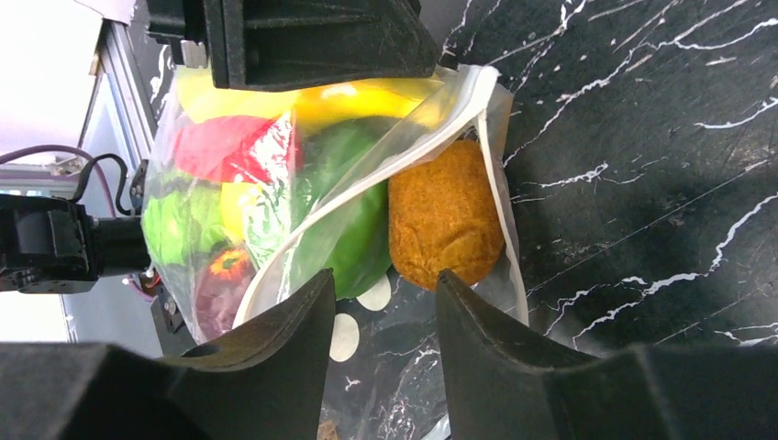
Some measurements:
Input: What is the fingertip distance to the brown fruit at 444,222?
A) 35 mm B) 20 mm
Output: A)
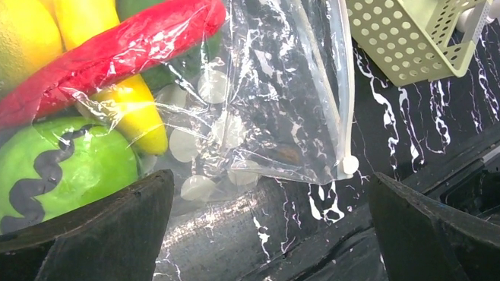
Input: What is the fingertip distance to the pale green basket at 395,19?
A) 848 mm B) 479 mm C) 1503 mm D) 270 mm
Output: D)
